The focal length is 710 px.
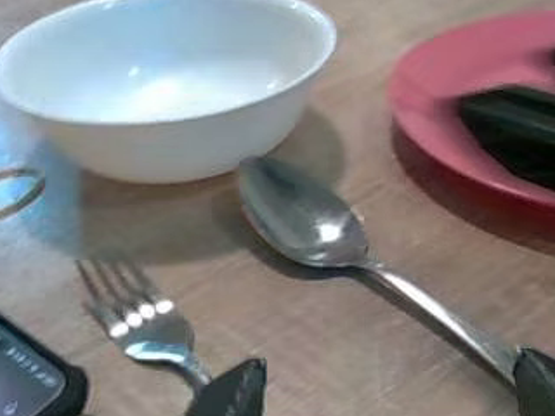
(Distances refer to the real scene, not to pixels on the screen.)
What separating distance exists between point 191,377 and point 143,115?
185 millimetres

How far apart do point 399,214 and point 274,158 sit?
0.077m

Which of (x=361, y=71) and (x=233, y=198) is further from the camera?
(x=361, y=71)

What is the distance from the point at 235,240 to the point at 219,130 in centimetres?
4.7

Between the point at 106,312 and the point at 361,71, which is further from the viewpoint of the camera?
the point at 361,71

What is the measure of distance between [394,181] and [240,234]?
0.255ft

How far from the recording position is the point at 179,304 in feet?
0.925

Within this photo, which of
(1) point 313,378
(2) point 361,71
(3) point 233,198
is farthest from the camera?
(2) point 361,71

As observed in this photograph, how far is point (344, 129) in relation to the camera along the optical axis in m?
0.374

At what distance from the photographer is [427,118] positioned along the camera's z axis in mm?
348

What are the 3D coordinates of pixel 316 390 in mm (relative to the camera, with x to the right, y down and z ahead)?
(14, 63, 240)

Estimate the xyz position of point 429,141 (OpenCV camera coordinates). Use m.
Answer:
(0.070, -0.031, 0.329)

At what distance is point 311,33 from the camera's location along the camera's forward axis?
35.8cm

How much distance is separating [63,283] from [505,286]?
180 mm

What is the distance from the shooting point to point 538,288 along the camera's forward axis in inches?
10.59

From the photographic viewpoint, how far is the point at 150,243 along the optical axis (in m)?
0.314

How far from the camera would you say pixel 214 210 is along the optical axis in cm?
32.9

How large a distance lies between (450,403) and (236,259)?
0.367 feet

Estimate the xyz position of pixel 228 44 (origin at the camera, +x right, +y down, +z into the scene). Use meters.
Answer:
(-0.026, -0.087, 0.396)

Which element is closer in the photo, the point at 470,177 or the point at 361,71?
the point at 470,177

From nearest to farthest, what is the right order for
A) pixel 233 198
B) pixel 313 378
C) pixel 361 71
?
pixel 313 378, pixel 233 198, pixel 361 71

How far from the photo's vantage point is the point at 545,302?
0.862 ft

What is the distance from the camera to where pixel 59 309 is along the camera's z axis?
28.6cm
